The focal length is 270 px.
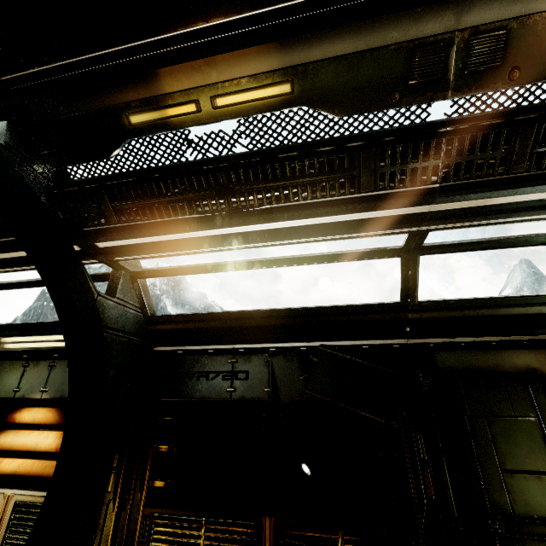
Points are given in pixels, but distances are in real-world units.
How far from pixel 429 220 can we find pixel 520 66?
1181 mm

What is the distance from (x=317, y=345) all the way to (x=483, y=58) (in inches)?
124

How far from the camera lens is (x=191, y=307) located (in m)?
54.7

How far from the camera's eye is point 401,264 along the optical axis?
125 inches

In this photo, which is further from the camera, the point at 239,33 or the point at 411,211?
the point at 411,211

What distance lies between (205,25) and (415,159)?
1.87m

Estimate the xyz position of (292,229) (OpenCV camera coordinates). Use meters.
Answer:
(0.19, -0.43, 2.75)

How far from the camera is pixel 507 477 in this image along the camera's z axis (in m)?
2.82

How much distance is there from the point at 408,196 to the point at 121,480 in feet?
14.0

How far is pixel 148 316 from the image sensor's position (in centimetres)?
395

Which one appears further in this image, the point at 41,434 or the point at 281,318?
the point at 41,434

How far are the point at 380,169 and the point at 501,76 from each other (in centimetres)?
92

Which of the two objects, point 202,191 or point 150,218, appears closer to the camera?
point 202,191

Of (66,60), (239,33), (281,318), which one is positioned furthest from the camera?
(281,318)

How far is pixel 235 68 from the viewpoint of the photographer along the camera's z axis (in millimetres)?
2006

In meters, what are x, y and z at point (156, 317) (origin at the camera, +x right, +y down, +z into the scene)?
(-1.68, 0.65, 3.94)

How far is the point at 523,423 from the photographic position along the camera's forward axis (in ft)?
9.77

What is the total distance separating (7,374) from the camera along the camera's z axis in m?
4.53

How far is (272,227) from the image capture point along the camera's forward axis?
2.71 m

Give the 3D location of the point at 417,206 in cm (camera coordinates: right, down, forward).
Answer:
(127, -59, 240)

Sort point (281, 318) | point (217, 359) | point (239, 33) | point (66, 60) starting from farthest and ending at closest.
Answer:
point (217, 359)
point (281, 318)
point (66, 60)
point (239, 33)

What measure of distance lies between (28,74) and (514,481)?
5929mm

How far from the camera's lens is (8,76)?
7.54ft
